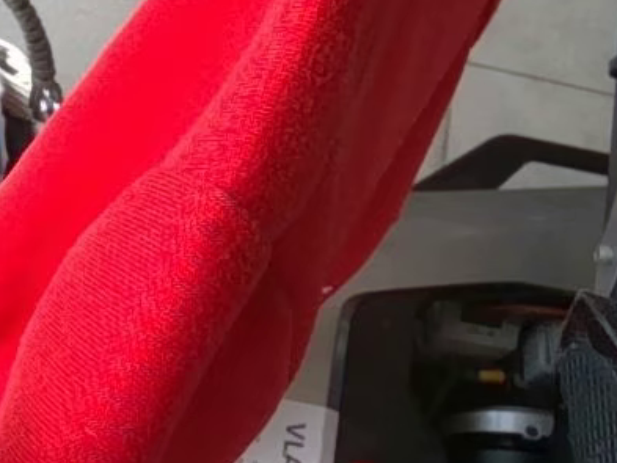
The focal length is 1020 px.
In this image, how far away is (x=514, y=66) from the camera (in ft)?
3.796

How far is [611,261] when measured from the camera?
0.578 meters

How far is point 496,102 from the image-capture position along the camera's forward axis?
1.134 meters

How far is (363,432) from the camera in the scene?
697mm

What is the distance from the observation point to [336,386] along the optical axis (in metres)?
0.702

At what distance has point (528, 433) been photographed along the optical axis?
2.511 feet
